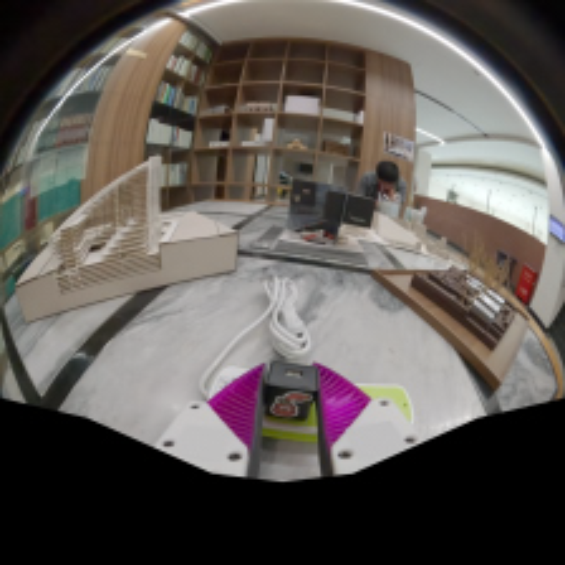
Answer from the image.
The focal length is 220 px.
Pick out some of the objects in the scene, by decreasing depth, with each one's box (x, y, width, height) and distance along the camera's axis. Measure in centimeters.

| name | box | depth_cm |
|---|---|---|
| white box | [285, 96, 35, 18] | 219.3 |
| white coiled cable | [199, 277, 111, 122] | 25.6 |

